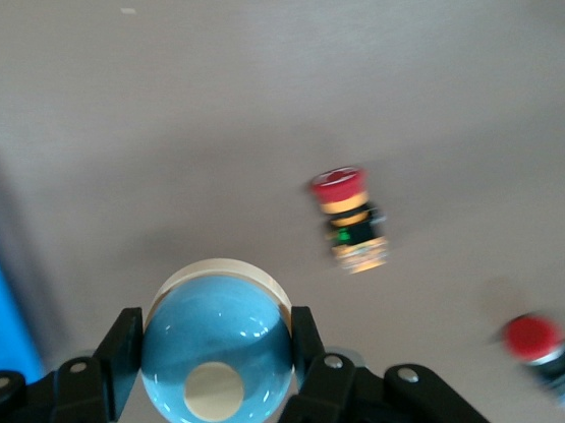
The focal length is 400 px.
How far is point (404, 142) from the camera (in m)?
0.307
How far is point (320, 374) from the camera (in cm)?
10.7
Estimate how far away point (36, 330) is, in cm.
37.0
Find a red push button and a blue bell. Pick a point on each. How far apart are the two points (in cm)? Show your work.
Red push button: pixel (348, 219), depth ≈ 29.7 cm
Blue bell: pixel (216, 347), depth ≈ 13.0 cm
Offset across the image ≈ 9.3 cm
Depth offset = 29.7 − 13.0 = 16.7 cm
Straight-line distance = √(offset across the image² + depth offset²) = √(9.3² + 16.7²) = 19.1 cm
